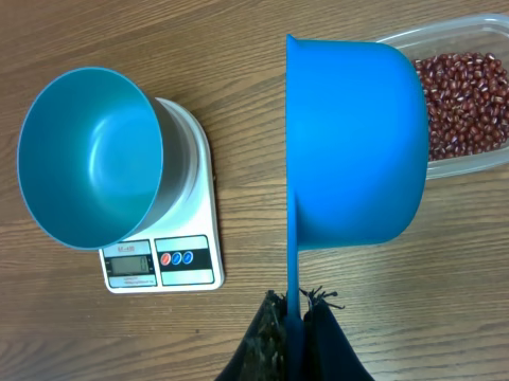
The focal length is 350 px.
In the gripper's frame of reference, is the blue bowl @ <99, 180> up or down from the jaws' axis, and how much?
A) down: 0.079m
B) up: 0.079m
A
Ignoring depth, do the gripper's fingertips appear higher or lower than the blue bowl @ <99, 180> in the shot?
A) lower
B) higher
A
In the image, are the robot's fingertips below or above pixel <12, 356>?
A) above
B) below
A
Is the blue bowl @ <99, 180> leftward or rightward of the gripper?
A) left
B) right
A
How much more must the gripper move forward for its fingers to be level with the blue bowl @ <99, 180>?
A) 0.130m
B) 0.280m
B
